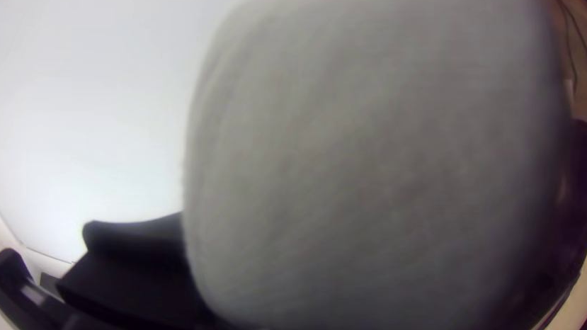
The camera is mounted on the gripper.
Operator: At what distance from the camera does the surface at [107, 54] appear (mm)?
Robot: 332 millimeters.
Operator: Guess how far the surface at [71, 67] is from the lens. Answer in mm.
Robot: 311 millimeters.
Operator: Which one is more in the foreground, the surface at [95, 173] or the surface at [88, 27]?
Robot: The surface at [88, 27].
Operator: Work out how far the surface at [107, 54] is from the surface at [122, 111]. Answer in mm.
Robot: 135 millimeters.
